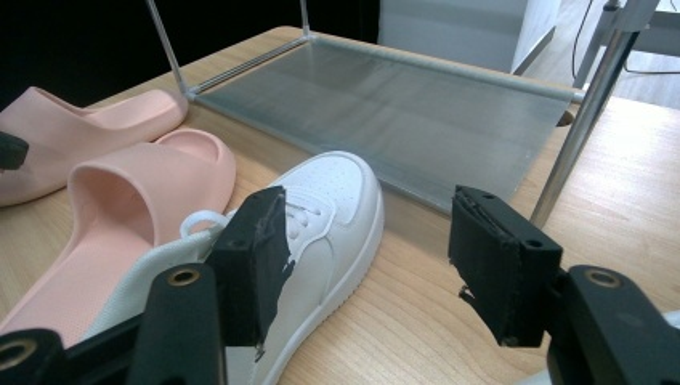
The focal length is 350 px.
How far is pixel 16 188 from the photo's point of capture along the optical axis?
1.168 ft

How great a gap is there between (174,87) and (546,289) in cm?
58.4

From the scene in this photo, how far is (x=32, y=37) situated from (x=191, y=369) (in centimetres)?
93.6

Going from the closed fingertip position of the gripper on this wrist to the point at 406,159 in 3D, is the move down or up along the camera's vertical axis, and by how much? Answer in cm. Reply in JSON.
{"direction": "up", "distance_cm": 4.0}

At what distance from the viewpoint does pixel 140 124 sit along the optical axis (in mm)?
420

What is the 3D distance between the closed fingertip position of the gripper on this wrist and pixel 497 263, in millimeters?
44

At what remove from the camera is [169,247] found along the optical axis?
0.553 ft

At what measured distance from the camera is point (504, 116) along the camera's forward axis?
0.41 metres

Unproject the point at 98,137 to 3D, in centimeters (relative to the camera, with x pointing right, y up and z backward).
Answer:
(-27.1, 6.2, -39.0)

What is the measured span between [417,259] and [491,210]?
0.635ft

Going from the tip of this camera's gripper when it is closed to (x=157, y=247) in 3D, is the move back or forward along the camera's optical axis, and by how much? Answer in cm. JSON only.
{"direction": "forward", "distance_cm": 5.3}

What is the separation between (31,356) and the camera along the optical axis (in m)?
0.05

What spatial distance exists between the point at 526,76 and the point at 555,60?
0.844ft

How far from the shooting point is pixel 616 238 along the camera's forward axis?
0.897 feet

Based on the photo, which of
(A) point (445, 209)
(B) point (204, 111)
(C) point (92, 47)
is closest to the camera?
(A) point (445, 209)

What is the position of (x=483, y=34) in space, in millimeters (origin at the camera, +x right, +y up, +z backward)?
(682, 745, -1640)

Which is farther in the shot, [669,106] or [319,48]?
[669,106]

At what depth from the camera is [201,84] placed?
1.722 ft

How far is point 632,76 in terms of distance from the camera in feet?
5.72

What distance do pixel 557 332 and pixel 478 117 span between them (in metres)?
0.38

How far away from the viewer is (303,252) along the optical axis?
0.669 feet

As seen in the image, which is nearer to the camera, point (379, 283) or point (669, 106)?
point (379, 283)

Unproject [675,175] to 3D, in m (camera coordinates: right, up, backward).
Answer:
(0.309, 0.015, -0.318)

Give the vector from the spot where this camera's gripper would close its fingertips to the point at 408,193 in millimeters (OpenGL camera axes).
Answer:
(55, 5, -212)

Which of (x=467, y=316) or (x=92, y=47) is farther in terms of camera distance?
(x=92, y=47)

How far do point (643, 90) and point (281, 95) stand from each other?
1945 mm

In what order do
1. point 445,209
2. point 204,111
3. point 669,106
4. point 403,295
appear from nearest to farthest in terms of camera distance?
point 403,295
point 445,209
point 204,111
point 669,106
